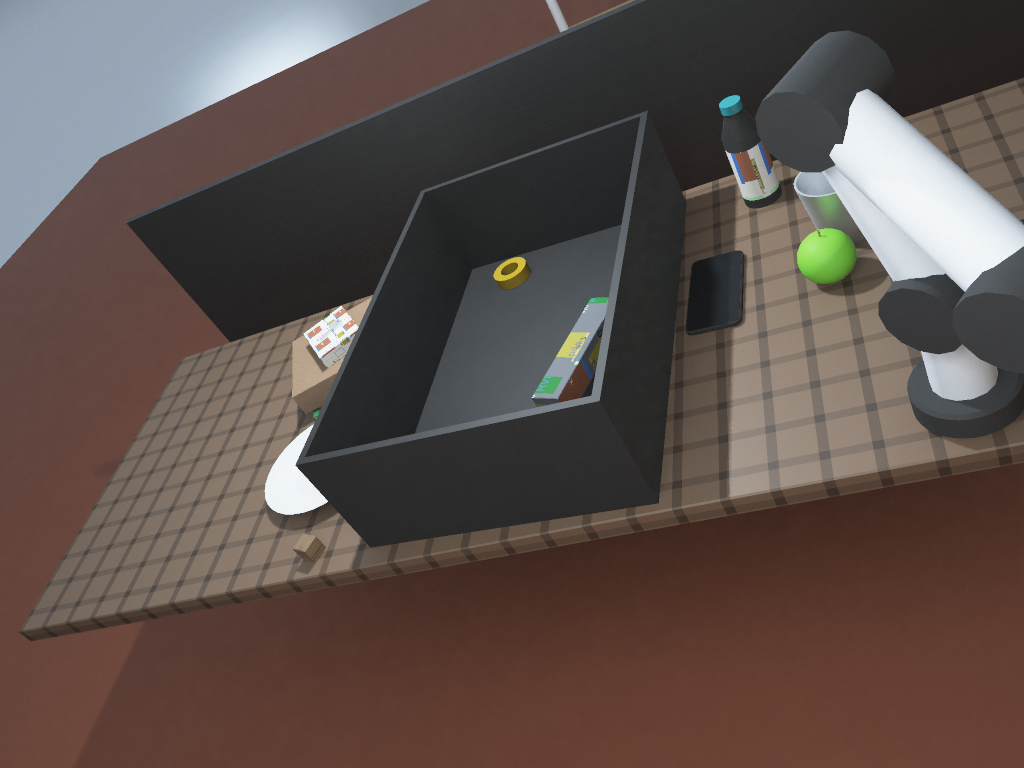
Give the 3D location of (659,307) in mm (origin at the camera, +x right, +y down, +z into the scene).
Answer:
(191, -99, 1186)

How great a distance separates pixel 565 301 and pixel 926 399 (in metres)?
0.602

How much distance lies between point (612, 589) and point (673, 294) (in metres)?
0.705

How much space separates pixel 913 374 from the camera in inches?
37.07

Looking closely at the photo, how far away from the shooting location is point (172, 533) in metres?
1.446

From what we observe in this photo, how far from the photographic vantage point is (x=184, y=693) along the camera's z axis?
209.1 centimetres

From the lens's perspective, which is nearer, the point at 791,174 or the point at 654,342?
the point at 654,342

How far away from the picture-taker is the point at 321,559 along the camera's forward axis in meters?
1.228

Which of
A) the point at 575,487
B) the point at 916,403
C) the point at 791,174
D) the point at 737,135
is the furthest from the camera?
the point at 791,174

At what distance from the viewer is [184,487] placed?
1530 mm

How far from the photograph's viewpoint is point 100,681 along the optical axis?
226.6 cm

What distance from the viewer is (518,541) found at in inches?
42.96

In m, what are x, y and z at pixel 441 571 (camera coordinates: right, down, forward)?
(-0.153, 0.408, 1.988)

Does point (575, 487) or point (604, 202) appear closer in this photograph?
point (575, 487)

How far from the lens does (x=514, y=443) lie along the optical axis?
0.998m

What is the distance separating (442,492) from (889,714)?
30.56 inches

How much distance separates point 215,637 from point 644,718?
114.2cm
